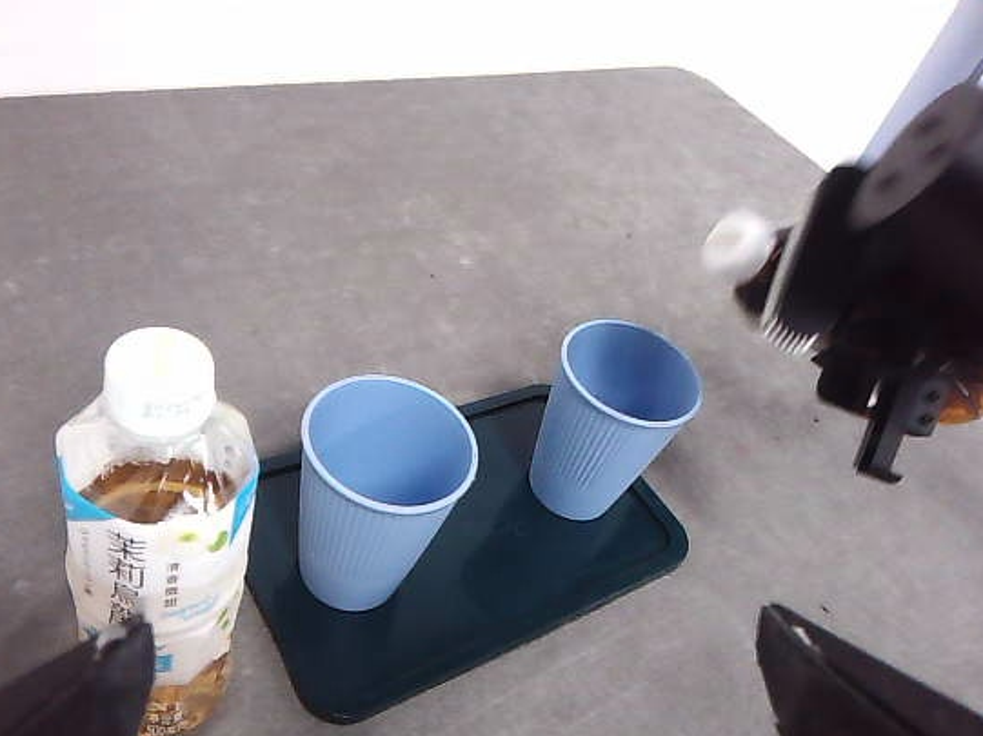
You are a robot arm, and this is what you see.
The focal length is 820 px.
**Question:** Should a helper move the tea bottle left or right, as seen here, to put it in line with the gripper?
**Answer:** Right.

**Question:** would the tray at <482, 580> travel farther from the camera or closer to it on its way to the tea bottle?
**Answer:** Closer.

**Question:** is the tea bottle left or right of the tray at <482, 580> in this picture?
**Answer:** Left.

